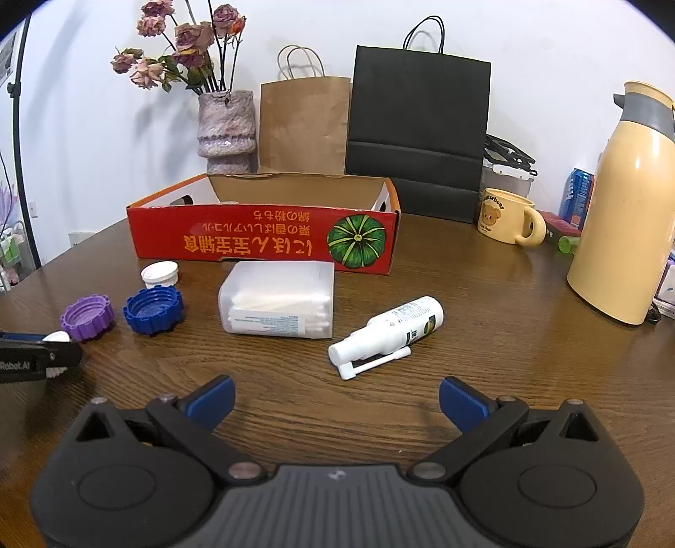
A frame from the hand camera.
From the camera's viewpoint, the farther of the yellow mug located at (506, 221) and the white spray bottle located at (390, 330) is the yellow mug.
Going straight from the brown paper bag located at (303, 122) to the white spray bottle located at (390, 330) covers 52.5 centimetres.
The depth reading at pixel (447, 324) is 25.9 centimetres.
